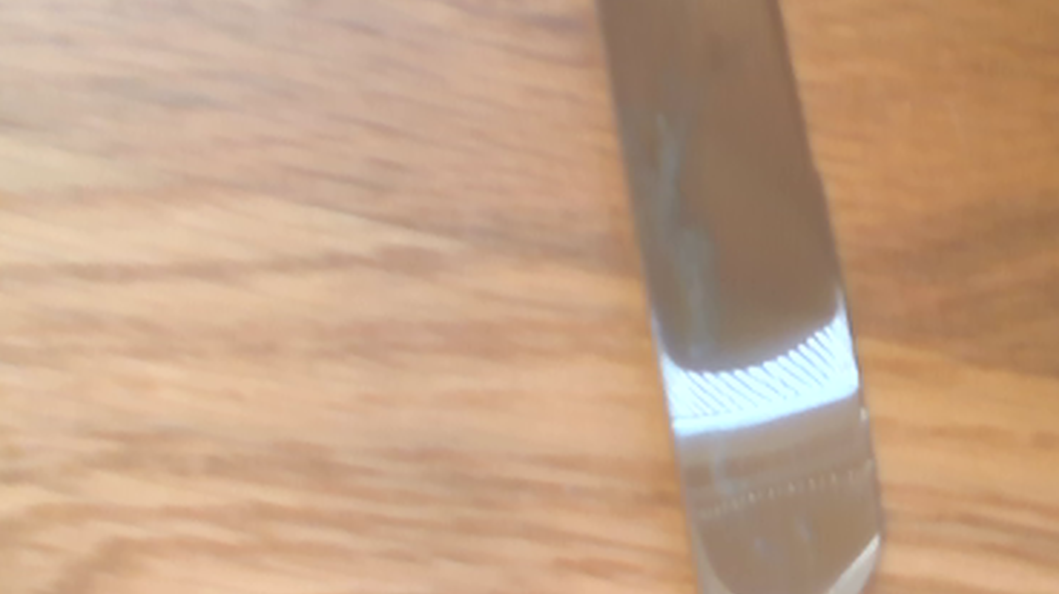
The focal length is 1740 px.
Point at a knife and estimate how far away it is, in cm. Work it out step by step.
Position in the image: (741, 265)
Edge pixels: (675, 440), (866, 412)
Size in the image = √((866 − 675)² + (440 − 412)²) = 193 px
True size ≈ 1.8 cm
Depth = focal length × true size / size in the image = 1740 × 1.8 / 193 = 16.2 cm
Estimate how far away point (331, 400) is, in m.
0.165
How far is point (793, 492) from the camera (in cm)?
16.5
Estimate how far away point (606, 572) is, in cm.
16.5
